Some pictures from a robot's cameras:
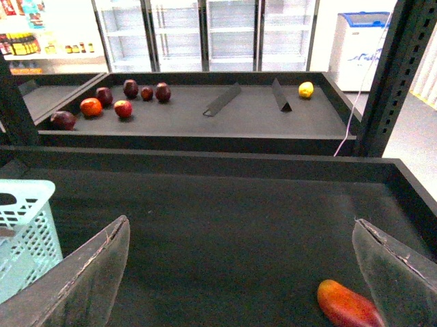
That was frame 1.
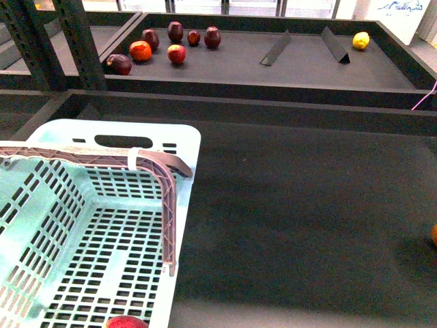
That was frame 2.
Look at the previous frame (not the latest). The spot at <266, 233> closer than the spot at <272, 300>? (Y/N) N
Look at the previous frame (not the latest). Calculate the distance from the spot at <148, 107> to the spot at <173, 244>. Looks like 81.9 cm.
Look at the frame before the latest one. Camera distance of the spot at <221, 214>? I'd estimate 66.9 cm.
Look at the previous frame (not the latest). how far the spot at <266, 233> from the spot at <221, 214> Somewhere around 12.1 cm.
